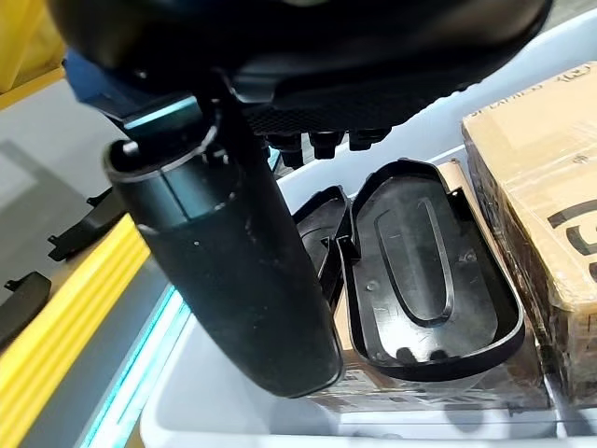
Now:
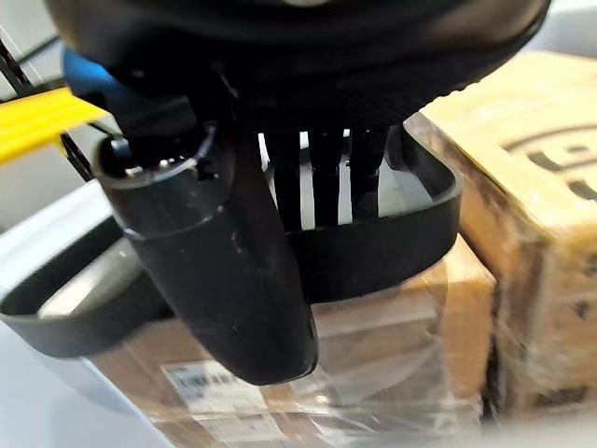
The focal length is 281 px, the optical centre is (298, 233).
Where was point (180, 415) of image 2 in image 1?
[329, 403]
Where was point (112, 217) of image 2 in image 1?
hidden
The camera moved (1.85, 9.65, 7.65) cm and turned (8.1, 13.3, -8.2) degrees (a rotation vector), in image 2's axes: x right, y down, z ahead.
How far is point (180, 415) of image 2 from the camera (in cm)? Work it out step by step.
Match in image 1: (329, 403)
Lens distortion: small
Corrected for the turn = (329, 403) rotated by (-8.1, -13.3, 8.2) degrees = (233, 464)
Parallax in x = 233 - 180 = 53 px
Pixels from centre = 233 - 298 = -65 px
Depth = (focal length * move right - pixels from centre * move ahead) / parallax = (281 * 1.85 - (-65) * 7.65) / 53 = (519.85 - (-497.25)) / 53 = 1017.1 / 53 = 19.2 cm
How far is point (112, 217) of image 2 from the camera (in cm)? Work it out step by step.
Match in image 1: hidden, so can't triangulate
Depth ~ 22.6 cm
